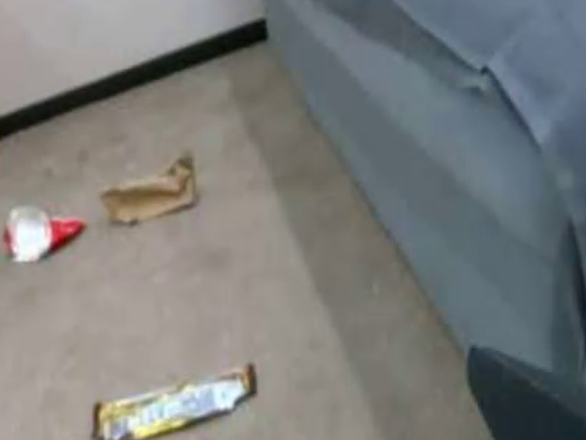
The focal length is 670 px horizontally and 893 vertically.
### Estimate the distance from the camera to the point at (x=171, y=199). I need it in cm.
Maybe 123.6cm.

### Work out how far the point at (x=2, y=148) is from the camera's viewpoint. I need it in cm.
Approximately 177.7cm.

### What's the 3D distance the point at (x=578, y=241) to the point at (x=171, y=199)? I need it in cm.
Straight line: 86.2cm.

